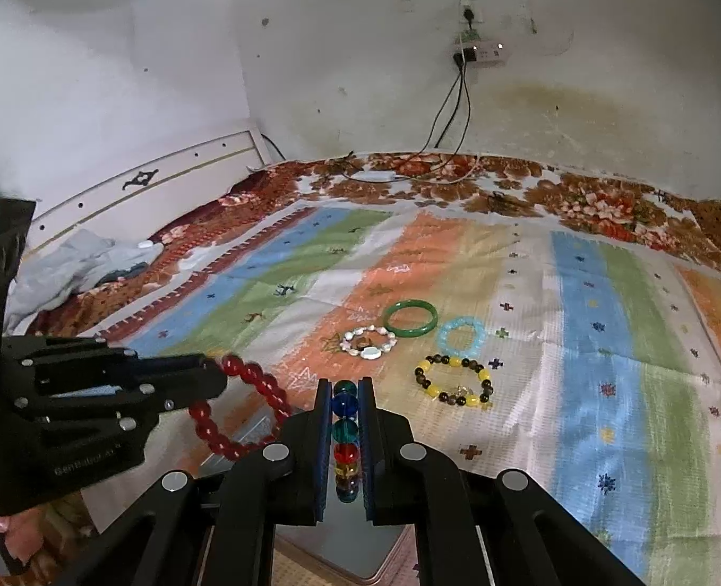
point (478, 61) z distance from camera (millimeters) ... 777
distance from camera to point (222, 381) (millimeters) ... 158
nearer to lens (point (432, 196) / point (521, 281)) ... point (521, 281)
